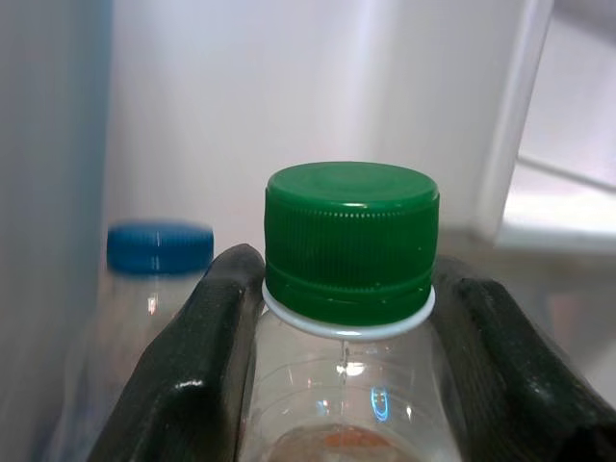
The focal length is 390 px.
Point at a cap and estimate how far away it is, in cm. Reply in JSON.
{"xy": [352, 241], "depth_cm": 6.0}
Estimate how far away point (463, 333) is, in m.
0.067
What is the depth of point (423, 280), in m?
0.068
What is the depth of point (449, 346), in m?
0.071
